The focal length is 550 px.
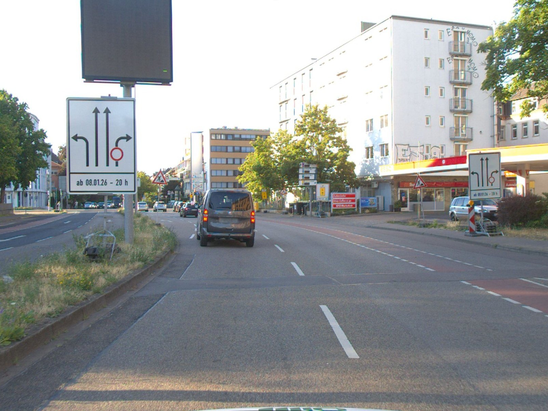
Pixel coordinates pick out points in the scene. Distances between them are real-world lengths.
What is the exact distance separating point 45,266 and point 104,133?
3.25 metres

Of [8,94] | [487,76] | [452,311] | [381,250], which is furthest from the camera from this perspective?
[8,94]

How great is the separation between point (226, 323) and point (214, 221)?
1133cm

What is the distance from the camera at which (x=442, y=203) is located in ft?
185

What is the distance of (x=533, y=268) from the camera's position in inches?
514

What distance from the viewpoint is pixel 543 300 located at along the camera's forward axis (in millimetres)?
8961

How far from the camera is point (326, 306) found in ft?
26.7

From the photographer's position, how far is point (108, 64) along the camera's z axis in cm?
1530

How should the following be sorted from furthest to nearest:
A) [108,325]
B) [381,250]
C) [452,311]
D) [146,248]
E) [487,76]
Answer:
[487,76] > [381,250] > [146,248] > [452,311] > [108,325]

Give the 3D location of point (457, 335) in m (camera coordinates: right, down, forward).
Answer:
(2.15, 1.45, 6.50)

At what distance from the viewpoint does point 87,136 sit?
12.1 m

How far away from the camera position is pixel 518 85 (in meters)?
20.4

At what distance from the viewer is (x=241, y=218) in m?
18.3

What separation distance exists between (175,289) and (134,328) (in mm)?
2882

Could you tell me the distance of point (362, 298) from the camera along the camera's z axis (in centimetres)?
898

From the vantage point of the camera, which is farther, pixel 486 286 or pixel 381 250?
pixel 381 250

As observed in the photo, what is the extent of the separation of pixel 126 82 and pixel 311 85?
59.2 meters

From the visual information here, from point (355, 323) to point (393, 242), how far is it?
14.5m

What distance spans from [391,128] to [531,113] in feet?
114

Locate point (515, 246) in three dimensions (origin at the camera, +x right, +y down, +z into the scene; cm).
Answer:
(837, 134, 1915)

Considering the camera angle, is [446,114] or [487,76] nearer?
[487,76]

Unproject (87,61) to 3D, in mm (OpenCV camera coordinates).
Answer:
(-5111, -3770, 15148)

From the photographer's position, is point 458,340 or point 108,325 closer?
point 458,340
